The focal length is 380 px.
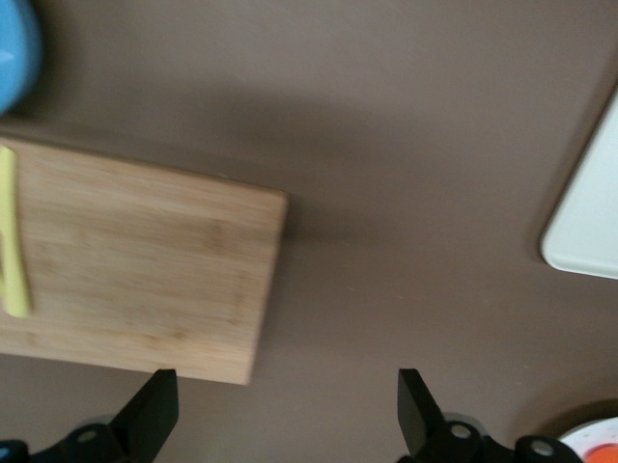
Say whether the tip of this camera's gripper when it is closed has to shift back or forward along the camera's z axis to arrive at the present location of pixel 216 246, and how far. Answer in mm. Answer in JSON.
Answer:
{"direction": "forward", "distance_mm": 195}

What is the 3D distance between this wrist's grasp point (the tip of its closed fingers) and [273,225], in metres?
0.20

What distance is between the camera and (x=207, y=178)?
336 mm

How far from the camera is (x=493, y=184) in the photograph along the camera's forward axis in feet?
1.19

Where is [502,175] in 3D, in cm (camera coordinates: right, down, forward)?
(18.4, -5.9, 36.0)

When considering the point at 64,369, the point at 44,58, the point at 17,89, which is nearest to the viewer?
the point at 17,89

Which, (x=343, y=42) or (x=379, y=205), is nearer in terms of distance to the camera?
(x=343, y=42)

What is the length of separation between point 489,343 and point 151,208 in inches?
16.03

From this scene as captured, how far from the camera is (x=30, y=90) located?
1.009 ft

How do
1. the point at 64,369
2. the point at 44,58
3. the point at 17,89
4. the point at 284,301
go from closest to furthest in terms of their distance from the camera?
the point at 17,89, the point at 44,58, the point at 284,301, the point at 64,369

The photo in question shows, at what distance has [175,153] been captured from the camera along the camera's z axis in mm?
336

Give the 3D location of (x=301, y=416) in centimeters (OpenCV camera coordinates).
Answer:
(-1.4, 23.5, 48.3)

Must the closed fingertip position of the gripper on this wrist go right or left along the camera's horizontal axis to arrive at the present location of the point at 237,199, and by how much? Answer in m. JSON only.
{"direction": "left", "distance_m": 0.058}

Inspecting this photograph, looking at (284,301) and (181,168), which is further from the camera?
(284,301)

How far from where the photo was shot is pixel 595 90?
1.086 ft

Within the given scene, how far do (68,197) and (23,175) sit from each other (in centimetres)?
3.8

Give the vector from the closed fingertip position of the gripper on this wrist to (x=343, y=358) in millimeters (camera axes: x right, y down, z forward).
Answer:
(47, 84, 282)

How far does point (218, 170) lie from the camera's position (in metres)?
0.34

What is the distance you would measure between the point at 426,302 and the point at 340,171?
0.18m

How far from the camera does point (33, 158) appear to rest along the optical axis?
31.6cm

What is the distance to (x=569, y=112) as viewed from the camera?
0.34 meters

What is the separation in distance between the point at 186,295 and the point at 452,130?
0.30 meters

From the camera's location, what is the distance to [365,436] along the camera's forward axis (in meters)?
0.51

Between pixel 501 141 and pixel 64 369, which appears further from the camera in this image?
pixel 64 369

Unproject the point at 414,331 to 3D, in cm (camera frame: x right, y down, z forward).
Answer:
(11.9, 11.2, 43.4)

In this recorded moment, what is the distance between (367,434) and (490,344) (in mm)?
204

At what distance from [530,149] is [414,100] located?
125 millimetres
